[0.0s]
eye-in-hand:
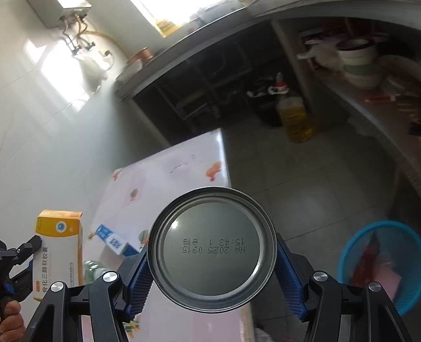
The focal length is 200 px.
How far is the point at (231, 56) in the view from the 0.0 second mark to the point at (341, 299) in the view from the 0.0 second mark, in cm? 143 cm
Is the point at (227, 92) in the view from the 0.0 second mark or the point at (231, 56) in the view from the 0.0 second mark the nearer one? the point at (231, 56) in the view from the 0.0 second mark
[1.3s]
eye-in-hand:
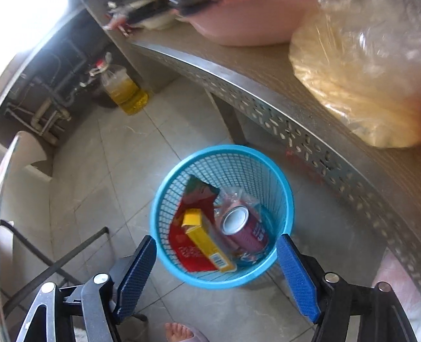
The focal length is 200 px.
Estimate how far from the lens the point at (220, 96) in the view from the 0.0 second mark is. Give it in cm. 146 cm
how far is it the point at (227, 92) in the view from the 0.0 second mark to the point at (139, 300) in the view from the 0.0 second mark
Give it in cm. 152 cm
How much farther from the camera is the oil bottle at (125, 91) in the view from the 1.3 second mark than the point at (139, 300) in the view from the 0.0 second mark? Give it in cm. 82 cm
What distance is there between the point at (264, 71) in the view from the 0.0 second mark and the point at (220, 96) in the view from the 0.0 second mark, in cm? 39 cm
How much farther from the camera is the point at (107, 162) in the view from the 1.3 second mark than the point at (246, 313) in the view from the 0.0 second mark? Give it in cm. 68 cm
